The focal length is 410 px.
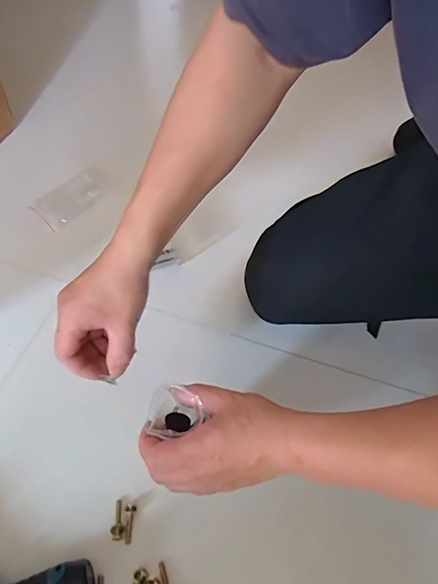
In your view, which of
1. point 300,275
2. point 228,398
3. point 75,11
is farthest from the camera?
point 75,11

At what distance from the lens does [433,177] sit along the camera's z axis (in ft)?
1.362

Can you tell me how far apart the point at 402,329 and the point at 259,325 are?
19.6 cm

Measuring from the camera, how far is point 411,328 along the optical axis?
1.824ft

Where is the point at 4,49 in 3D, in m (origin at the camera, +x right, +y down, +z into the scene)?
(-0.603, -0.681, 1.140)

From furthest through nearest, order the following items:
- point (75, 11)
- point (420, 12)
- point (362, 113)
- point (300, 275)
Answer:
point (75, 11)
point (362, 113)
point (300, 275)
point (420, 12)

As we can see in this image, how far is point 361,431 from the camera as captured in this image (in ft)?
0.944

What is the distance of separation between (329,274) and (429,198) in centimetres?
12.8

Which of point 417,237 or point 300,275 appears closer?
point 417,237

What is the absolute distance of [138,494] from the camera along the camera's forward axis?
0.440 meters

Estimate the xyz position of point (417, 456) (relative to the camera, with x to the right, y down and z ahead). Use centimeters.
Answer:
(12.3, 10.2, 25.2)

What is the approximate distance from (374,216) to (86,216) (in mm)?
441

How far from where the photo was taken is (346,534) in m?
0.422

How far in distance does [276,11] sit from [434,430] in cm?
31.3

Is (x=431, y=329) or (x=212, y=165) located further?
(x=431, y=329)

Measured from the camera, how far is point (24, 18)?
3.837 ft

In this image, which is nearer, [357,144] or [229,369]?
[229,369]

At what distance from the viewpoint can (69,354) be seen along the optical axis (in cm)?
39.0

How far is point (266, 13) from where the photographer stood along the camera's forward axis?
30.4 centimetres

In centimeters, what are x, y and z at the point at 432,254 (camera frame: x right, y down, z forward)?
(22.3, -3.9, 42.5)

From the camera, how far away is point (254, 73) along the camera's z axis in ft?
1.187

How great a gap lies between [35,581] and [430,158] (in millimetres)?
558

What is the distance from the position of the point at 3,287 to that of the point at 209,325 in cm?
30.0
